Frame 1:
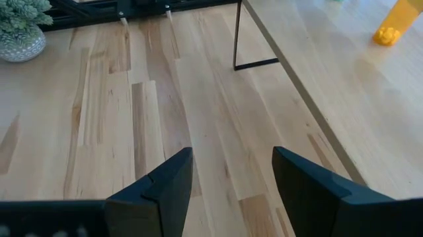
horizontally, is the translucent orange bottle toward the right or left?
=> right
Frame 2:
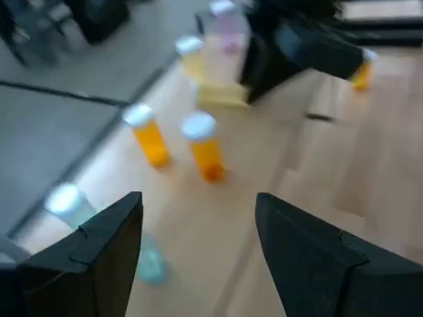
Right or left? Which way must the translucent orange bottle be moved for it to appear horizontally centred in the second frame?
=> right
